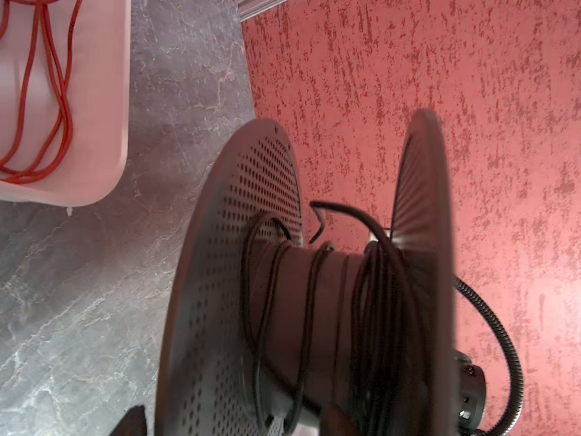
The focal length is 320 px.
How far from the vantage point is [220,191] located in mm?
105

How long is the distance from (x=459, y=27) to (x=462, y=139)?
167 mm

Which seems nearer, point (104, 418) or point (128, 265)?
point (104, 418)

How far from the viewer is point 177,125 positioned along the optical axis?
0.39 m

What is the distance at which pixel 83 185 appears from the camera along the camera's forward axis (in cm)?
19.9

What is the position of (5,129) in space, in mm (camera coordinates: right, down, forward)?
(-193, -57, 192)

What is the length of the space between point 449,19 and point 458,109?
13.4cm

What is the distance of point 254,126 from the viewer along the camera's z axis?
0.429 ft

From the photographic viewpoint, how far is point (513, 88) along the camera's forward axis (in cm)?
59.8

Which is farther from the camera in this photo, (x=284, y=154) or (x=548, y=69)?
(x=548, y=69)

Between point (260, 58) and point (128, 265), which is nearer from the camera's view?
point (128, 265)

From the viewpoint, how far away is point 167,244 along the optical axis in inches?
13.59

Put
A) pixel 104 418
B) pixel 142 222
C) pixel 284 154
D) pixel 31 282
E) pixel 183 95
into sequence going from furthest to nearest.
1. pixel 183 95
2. pixel 142 222
3. pixel 104 418
4. pixel 31 282
5. pixel 284 154

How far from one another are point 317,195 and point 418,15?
12.99 inches

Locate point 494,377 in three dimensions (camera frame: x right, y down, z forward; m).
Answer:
(0.382, 0.289, 0.685)

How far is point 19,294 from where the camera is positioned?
189mm

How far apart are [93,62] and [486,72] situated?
1.962 feet

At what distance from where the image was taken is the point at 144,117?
0.33 m

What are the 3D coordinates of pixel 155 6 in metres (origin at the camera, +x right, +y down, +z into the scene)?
(-0.162, -0.234, 0.374)

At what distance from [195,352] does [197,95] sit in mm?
410

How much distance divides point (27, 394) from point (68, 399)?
0.03m

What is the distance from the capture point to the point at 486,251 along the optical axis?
2.130 feet

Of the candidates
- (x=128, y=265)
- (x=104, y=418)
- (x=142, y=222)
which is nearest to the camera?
(x=104, y=418)
